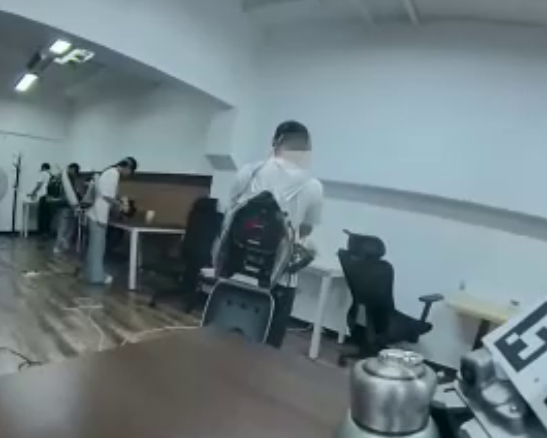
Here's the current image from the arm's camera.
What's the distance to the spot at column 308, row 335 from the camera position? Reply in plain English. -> Seen from the camera, the spot at column 308, row 335 lies at a depth of 9.7 ft.
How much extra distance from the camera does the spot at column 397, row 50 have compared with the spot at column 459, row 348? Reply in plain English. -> The spot at column 397, row 50 is farther from the camera than the spot at column 459, row 348 by 1.9 ft.
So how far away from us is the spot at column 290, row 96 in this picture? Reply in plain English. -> The camera's distance to the spot at column 290, row 96 comes out to 11.2 ft.
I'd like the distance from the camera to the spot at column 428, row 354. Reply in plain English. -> The scene depth at the spot at column 428, row 354 is 7.6 ft.
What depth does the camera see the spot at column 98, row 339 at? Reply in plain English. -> Relative to the camera, the spot at column 98, row 339 sits at a depth of 7.7 ft.
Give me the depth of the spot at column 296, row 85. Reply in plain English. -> The spot at column 296, row 85 is at a depth of 11.1 ft.
